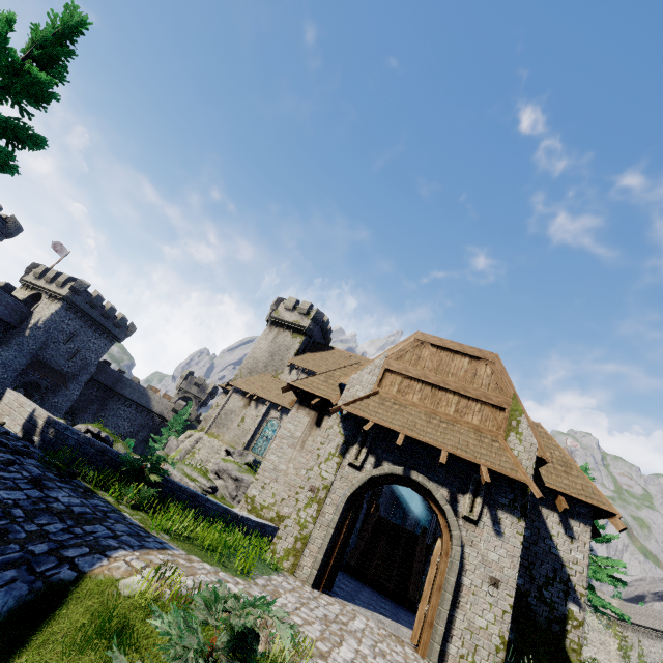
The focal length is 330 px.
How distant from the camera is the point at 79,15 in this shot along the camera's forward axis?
8961mm

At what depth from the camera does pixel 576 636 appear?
10016 mm

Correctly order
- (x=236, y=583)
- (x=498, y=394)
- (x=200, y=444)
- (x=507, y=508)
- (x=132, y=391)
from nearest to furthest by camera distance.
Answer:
1. (x=236, y=583)
2. (x=507, y=508)
3. (x=498, y=394)
4. (x=200, y=444)
5. (x=132, y=391)

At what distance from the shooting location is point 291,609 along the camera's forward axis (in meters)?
6.47

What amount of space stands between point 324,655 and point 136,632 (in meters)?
2.93

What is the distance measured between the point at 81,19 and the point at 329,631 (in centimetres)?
1590

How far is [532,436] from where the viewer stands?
10445mm

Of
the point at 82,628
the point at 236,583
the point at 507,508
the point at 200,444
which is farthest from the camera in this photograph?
the point at 200,444

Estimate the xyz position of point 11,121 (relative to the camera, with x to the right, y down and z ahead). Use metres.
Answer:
(-7.88, -5.17, 8.17)

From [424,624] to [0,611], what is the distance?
9.21 metres

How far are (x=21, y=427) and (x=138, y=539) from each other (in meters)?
6.31

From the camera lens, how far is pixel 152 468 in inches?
344

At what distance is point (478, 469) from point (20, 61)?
16.3 meters

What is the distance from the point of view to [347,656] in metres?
5.62

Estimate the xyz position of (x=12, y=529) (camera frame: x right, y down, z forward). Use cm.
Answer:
(-449, 280, 467)

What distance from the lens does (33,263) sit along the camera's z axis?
1843 inches

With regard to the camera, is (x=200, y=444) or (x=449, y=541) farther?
(x=200, y=444)

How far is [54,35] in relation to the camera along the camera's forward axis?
8.85 metres

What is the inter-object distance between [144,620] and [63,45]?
13.5m

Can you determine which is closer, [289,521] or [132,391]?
[289,521]

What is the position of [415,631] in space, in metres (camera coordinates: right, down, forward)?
(2.25, 7.99, 8.83)

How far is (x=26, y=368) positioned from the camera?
39.9 meters

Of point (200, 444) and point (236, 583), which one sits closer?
point (236, 583)
